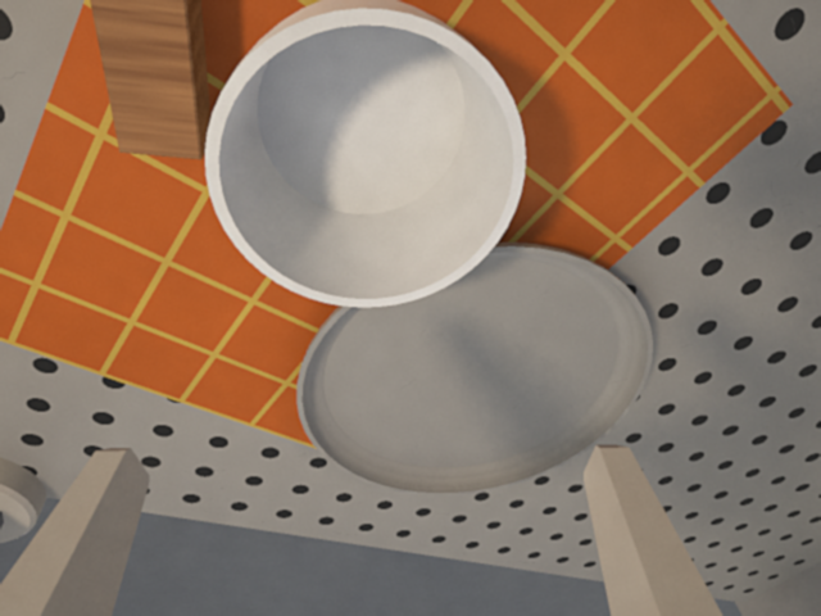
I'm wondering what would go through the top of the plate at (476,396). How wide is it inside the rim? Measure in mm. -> 225
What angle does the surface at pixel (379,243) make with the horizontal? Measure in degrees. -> 83
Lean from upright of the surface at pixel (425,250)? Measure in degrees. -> 5
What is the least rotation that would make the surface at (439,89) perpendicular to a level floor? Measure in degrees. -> 90
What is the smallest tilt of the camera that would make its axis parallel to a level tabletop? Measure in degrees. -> 50
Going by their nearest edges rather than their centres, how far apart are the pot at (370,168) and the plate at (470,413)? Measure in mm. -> 18
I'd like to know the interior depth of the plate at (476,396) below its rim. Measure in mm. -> 14
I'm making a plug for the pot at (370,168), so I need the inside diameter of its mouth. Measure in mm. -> 108
